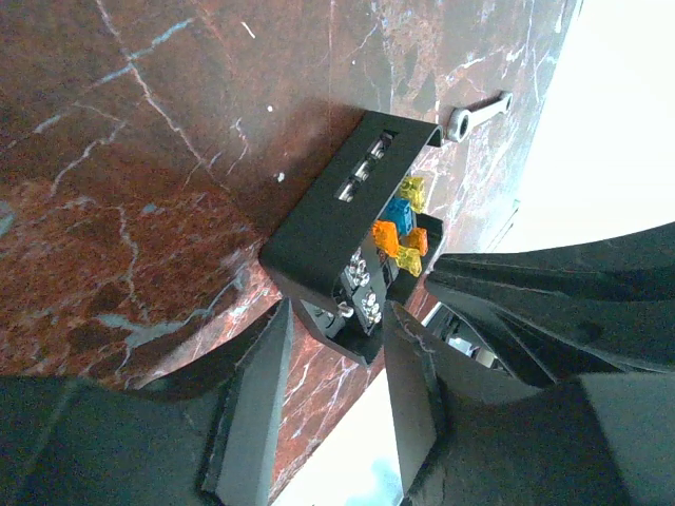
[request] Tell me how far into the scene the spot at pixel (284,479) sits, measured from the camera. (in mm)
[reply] Approx. 247 millimeters.
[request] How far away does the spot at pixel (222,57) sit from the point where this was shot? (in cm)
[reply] Approx. 10.7 centimeters.
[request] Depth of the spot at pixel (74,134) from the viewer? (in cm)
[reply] Approx. 8.4 centimeters.
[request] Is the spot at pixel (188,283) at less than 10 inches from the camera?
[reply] Yes.
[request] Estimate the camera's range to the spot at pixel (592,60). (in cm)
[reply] Approx. 53.2 centimeters.
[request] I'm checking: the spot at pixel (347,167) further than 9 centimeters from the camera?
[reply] Yes.
